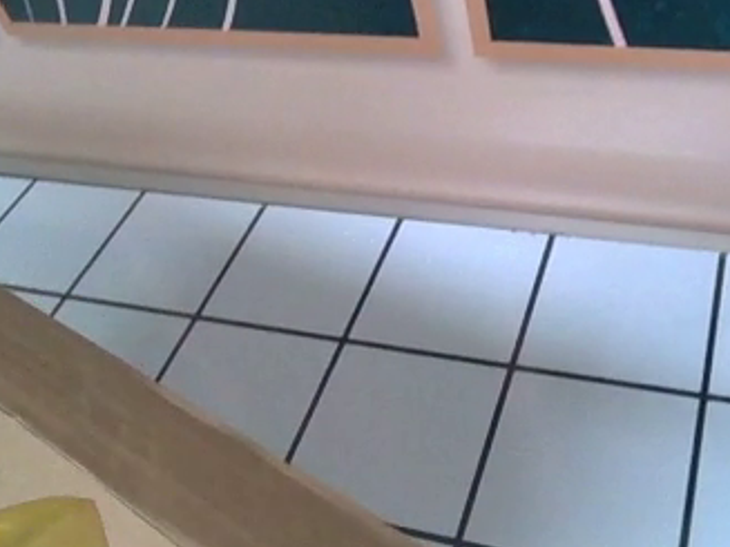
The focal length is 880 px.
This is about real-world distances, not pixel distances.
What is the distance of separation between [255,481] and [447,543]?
0.653 ft

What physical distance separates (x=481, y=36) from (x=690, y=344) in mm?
203

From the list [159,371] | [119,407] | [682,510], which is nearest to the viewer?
[119,407]

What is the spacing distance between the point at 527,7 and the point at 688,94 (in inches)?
3.90

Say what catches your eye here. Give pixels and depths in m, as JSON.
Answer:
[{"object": "low beige wall", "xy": [641, 173], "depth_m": 0.506}]

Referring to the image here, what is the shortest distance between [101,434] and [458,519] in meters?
0.217

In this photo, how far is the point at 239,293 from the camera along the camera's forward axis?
55.8cm

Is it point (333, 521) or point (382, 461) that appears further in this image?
point (382, 461)

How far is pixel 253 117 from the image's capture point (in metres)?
0.604

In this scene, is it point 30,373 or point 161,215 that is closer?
point 30,373

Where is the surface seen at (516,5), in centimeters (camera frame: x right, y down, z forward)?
(8.1, -14.3, 45.7)

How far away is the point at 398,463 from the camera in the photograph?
0.451 m

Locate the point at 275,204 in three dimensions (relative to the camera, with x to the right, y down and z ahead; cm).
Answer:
(-5.9, -4.8, 60.7)

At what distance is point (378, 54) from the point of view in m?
0.521

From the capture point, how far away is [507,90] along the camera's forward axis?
502mm

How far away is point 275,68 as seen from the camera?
56.2 cm

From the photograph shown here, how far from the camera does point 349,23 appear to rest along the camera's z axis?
51.1cm

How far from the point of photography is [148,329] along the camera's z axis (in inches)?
21.90
